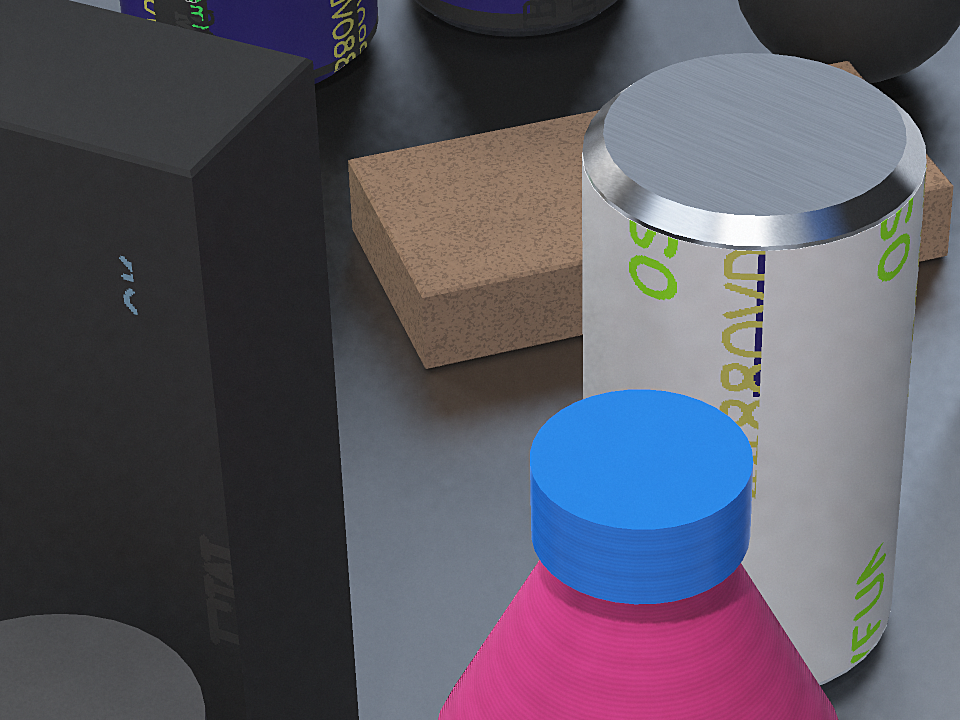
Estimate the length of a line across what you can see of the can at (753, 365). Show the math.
True size ≈ 6.5 cm
Edge pixels: (583, 352), (909, 378)
Size in pixels = √((909 - 583)² + (378 - 352)²) = 327 px
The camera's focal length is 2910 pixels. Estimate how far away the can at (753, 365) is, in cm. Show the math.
Depth = focal length · true size / size in pixels = 2910 · 6.5 / 327 = 57.8 cm
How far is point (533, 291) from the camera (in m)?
0.698
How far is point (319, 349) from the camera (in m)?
0.511
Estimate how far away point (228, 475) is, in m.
0.491
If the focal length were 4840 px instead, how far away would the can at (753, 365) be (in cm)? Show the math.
Depth = focal length · true size / size in pixels = 4840 · 6.5 / 327 = 96.2 cm
